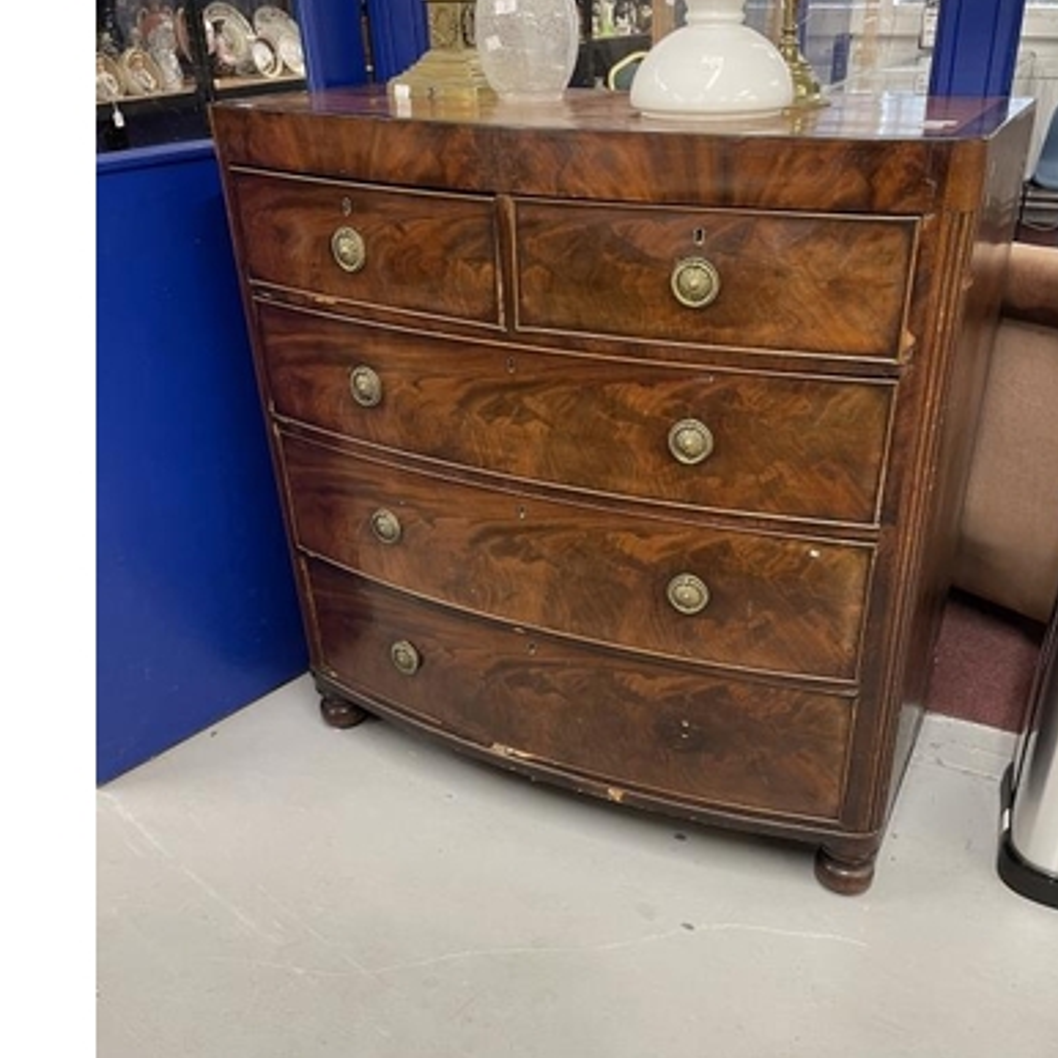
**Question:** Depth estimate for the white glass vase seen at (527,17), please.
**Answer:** 1.96 meters.

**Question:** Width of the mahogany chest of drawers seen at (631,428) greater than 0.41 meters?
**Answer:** Yes.

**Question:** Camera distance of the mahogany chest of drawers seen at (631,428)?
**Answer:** 1.88 meters.

